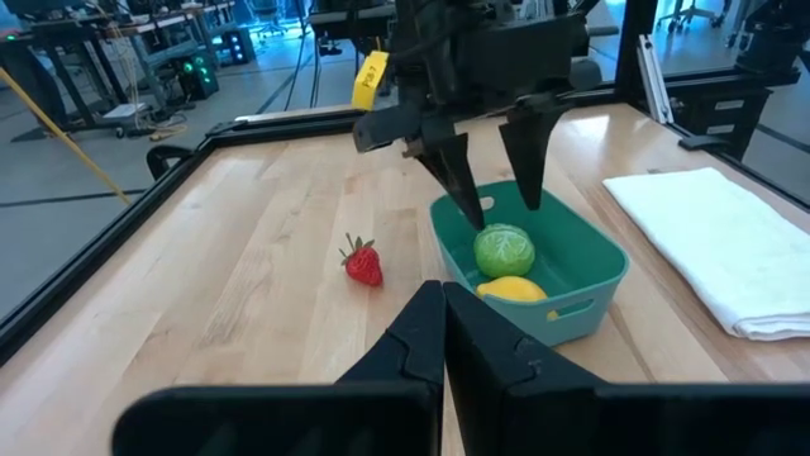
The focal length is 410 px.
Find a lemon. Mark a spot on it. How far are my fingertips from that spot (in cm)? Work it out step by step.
Where the fingertips would meet: at (446, 303), depth ≈ 11.0 cm
Lemon: at (515, 289), depth ≈ 28.6 cm
Ahead = object depth - fingertip depth = 28.6 - 11.0 = 17.6 cm
Right of the fingertips ≈ 6.5 cm
Down from the fingertips ≈ 2.1 cm
Distance = √(ahead² + right² + down²) = √(17.6² + 6.5² + 2.1²) = 18.9 cm
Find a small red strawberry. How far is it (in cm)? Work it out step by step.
Pixel: (361, 261)
Opposite edges: (342, 263), (378, 256)
Apparent size = √((378 - 342)² + (263 - 256)²) = 37 px
True size ≈ 3.3 cm
Depth = focal length · true size / apparent size = 410 · 3.3 / 37 = 36.6 cm
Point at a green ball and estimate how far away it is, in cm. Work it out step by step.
Pixel: (501, 246)
Opposite edges: (473, 251), (534, 251)
Apparent size = 534 - 473 = 61 px
True size ≈ 4.9 cm
Depth = focal length · true size / apparent size = 410 · 4.9 / 61 = 32.9 cm
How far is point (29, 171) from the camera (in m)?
3.282
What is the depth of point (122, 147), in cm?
344.7
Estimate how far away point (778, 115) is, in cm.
263.4
